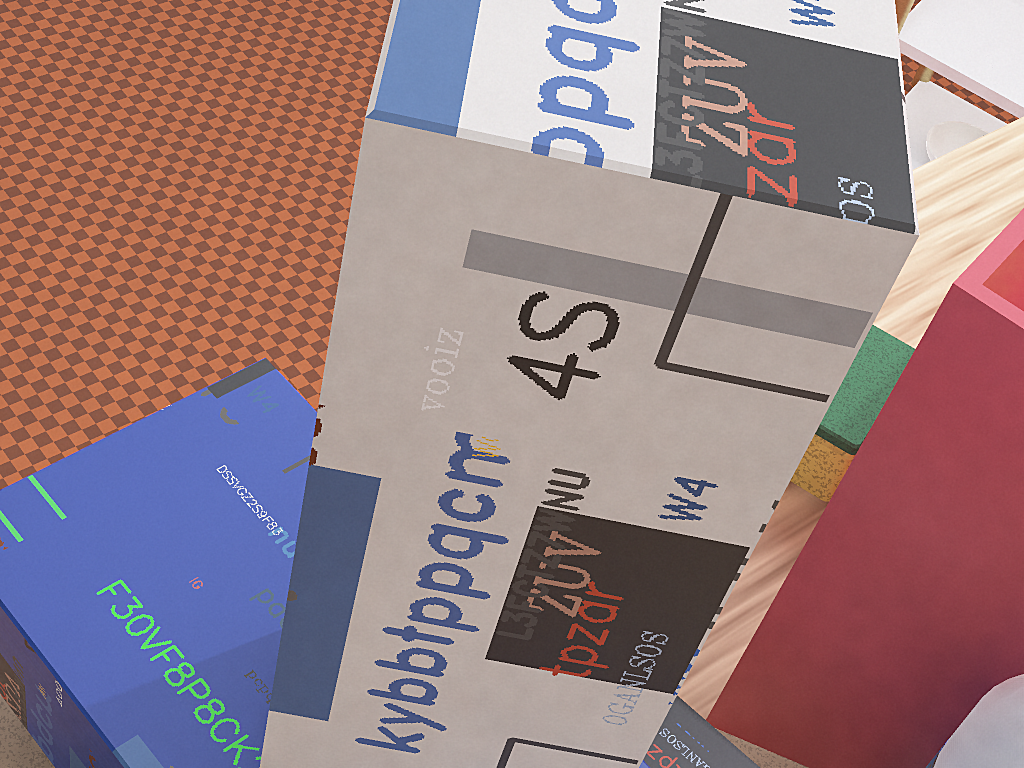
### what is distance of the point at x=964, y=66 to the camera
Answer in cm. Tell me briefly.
It's about 173.2 centimeters away.

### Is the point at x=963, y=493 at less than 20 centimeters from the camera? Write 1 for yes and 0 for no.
0

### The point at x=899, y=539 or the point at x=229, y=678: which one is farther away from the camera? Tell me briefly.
It's the point at x=899, y=539.

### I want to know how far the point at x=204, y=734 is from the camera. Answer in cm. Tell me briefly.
I'd estimate 36.7 centimeters.

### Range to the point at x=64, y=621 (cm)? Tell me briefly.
It's 37.8 centimeters away.

